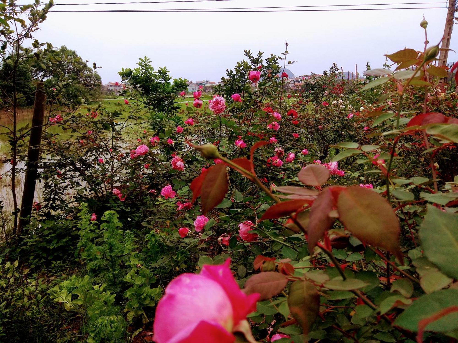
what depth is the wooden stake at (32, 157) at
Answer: About 3.03 m
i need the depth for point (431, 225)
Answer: About 0.77 m
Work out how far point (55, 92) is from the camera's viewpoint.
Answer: About 3.02 m
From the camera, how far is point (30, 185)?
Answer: About 3.02 m
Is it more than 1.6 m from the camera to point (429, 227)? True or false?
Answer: False
